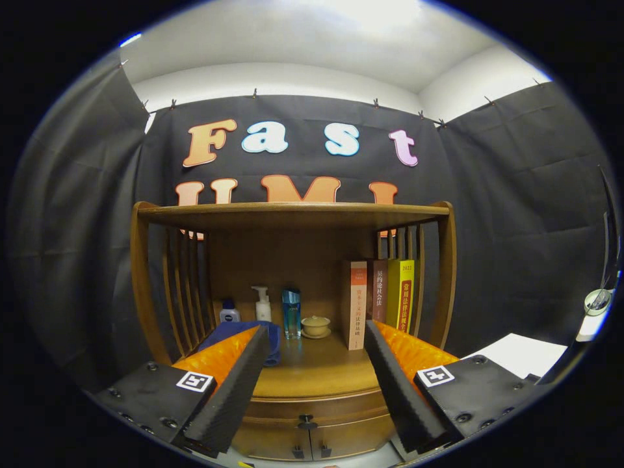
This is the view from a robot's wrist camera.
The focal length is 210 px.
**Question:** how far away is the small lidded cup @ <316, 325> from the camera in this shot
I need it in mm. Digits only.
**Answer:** 540

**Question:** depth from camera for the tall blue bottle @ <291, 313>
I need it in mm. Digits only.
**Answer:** 564

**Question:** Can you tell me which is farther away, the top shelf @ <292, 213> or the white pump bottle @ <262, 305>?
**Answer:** white pump bottle

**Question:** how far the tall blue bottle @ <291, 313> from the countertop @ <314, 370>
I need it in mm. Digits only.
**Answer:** 215

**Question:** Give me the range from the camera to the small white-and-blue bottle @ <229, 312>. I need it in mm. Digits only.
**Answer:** 555

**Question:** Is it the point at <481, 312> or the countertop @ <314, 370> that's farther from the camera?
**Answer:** point at <481, 312>

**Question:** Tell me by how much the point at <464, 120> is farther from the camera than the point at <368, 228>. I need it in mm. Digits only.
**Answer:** 338

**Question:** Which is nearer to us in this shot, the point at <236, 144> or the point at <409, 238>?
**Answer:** point at <409, 238>

